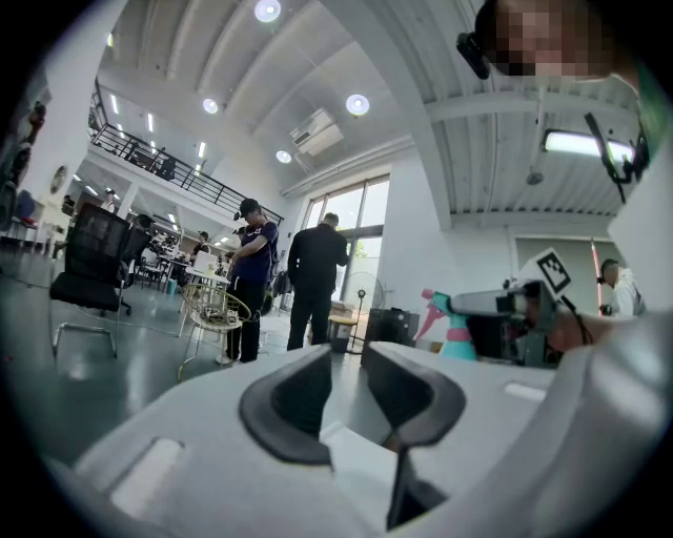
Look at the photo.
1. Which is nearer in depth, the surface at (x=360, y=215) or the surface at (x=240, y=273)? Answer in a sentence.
Of the two, the surface at (x=360, y=215) and the surface at (x=240, y=273), the one nearest the camera is the surface at (x=240, y=273).
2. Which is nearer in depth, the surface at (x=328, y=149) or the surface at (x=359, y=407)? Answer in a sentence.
Of the two, the surface at (x=328, y=149) and the surface at (x=359, y=407), the one nearest the camera is the surface at (x=359, y=407).
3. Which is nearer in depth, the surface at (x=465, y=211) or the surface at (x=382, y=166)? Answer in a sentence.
Of the two, the surface at (x=465, y=211) and the surface at (x=382, y=166), the one nearest the camera is the surface at (x=465, y=211).
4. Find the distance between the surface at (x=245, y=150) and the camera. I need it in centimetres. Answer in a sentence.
Along the camera's viewing axis, the surface at (x=245, y=150) is 469 cm out.
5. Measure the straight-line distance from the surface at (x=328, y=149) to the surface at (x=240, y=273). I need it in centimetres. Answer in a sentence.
The real-world distance between the surface at (x=328, y=149) and the surface at (x=240, y=273) is approximately 528 cm.
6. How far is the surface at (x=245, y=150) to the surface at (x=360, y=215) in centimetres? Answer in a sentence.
A straight line from the surface at (x=245, y=150) to the surface at (x=360, y=215) would be 520 cm long.
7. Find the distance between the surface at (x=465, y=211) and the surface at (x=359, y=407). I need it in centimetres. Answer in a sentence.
The vector from the surface at (x=465, y=211) to the surface at (x=359, y=407) has a length of 321 cm.
